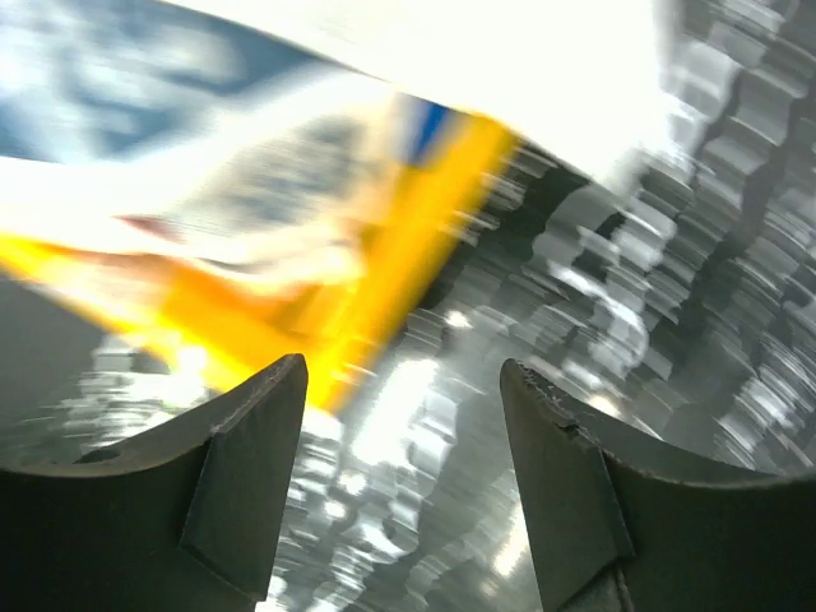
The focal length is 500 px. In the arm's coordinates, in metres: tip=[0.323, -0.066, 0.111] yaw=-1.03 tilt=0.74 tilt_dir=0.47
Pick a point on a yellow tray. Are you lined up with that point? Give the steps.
Yellow tray: at (338, 325)
Spot straight below the gripper: (392, 323)
Error right in the image ≈ -0.024 m
Error up in the image ≈ 0.005 m
Image right, in the arm's axes = (cos(yaw), sin(yaw)) = (cos(-1.03), sin(-1.03)) = (0.515, -0.857)
Image up, in the arm's axes = (-sin(yaw), cos(yaw)) = (0.857, 0.515)
Move = error right · image right + error up · image up = -0.024 · (0.515, -0.857) + 0.005 · (0.857, 0.515) = (-0.008, 0.023) m
Target = tip + move = (0.323, -0.066) + (-0.008, 0.023) = (0.315, -0.043) m
Distance to move = √((-0.008)² + 0.023²) = 0.024 m
Lined up (within 0.02 m)? 0.024 ≥ 0.02, so no
